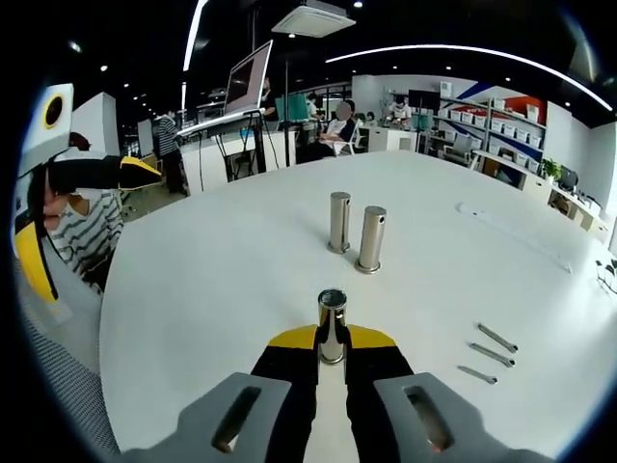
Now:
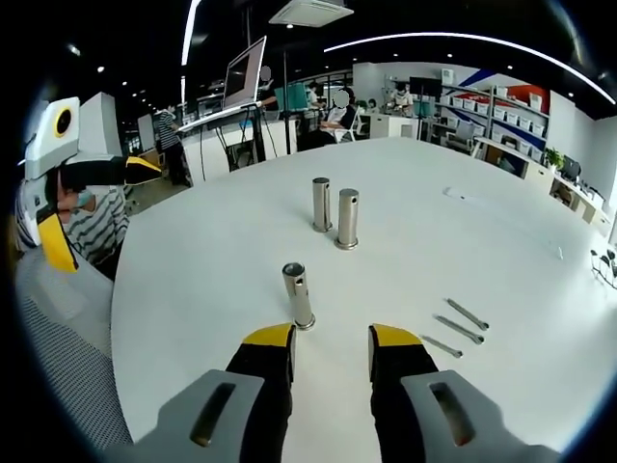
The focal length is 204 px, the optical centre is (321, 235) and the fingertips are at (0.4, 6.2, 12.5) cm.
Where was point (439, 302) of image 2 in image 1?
[469, 327]
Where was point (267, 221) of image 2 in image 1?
[275, 237]
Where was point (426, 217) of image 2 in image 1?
[444, 235]
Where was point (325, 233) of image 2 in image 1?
[342, 255]
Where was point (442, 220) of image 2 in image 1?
[460, 238]
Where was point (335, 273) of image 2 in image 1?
[359, 299]
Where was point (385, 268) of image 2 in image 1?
[412, 294]
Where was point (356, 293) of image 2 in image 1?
[385, 324]
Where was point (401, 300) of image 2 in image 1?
[433, 328]
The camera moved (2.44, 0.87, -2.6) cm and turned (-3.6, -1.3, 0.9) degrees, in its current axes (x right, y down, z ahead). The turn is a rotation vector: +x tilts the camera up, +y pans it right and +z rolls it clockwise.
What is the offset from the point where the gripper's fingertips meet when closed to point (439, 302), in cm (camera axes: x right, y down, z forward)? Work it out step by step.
Same point in image 1: (469, 327)
Lens distortion: too large to triangulate
Estimated depth ~ 15.9 cm
Right of the camera ~ 10.9 cm
Down from the camera ~ 6.2 cm
Offset = (right, down, depth) - fingertips = (10.9, 6.2, 15.9) - (0.4, 6.2, 12.5) = (10.5, 0.0, 3.4) cm
Between the fingers? no
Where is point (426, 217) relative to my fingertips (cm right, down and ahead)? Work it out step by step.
Same point in image 1: (444, 235)
Lens distortion: too large to triangulate
Estimated depth ~ 27.6 cm
Right of the camera ~ 15.8 cm
Down from the camera ~ -2.7 cm
Offset = (right, down, depth) - fingertips = (15.8, -2.7, 27.6) - (0.4, 6.2, 12.5) = (15.4, -8.9, 15.1) cm
Between the fingers? no
